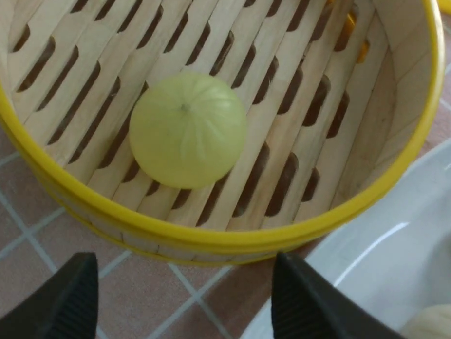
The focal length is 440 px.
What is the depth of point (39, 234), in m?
0.228
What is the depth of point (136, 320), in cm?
21.9
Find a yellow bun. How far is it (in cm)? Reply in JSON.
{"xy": [188, 129], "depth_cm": 18.9}
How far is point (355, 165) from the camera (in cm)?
22.3
